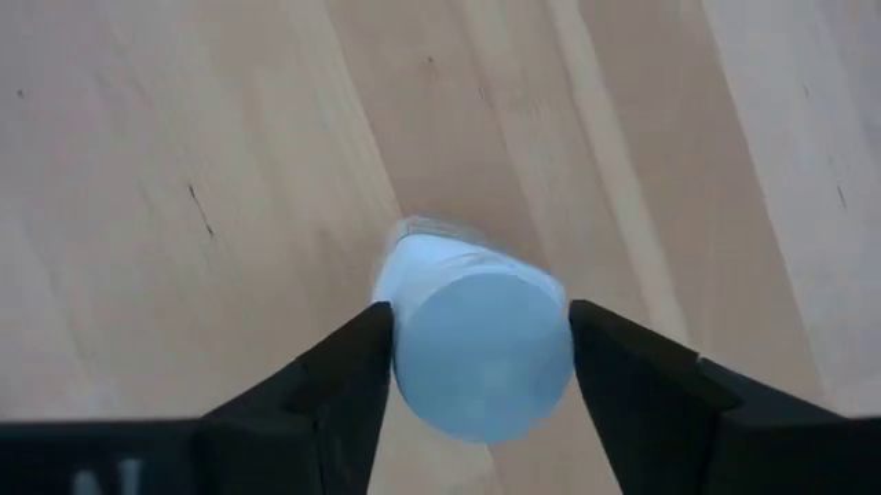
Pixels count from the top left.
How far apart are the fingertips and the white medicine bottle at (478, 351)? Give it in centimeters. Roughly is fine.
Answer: Estimated at 2 cm.
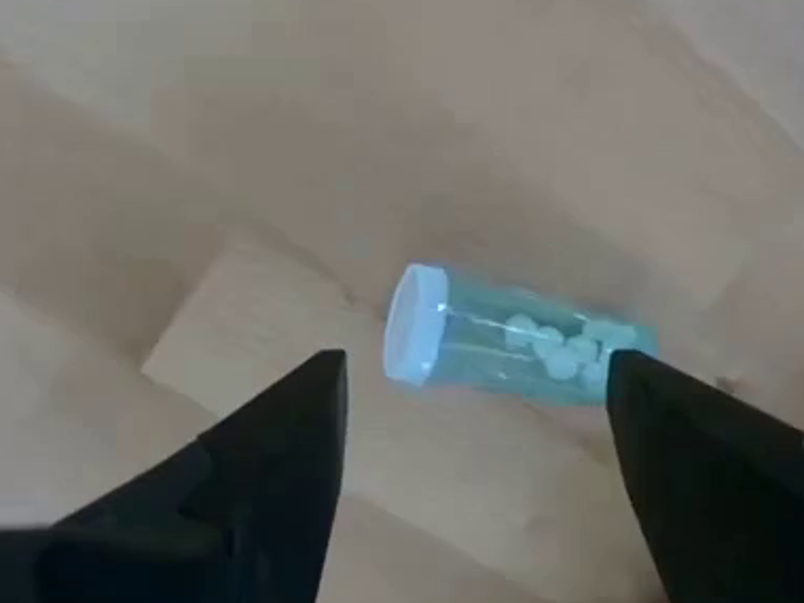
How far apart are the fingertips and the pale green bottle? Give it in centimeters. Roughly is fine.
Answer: Estimated at 5 cm.
